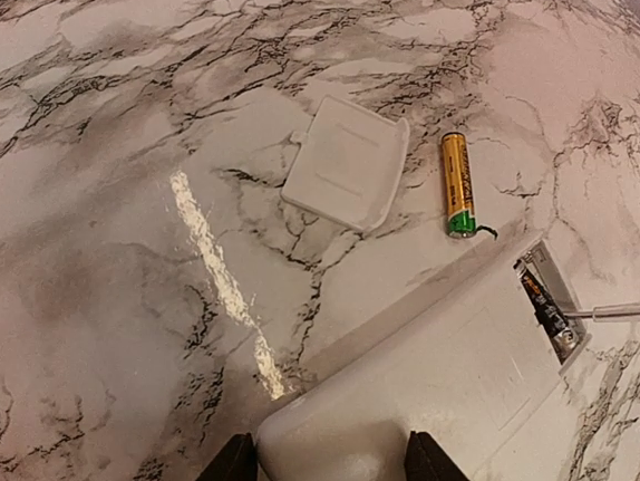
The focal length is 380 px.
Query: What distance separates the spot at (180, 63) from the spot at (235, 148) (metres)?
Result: around 0.047 metres
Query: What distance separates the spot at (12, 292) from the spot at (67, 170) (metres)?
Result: around 0.046 metres
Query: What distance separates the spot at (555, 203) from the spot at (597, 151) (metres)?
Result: around 0.070 metres
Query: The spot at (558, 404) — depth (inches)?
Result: around 5.0 inches
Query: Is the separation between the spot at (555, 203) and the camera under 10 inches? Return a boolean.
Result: true
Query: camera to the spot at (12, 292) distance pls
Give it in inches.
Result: around 3.7 inches
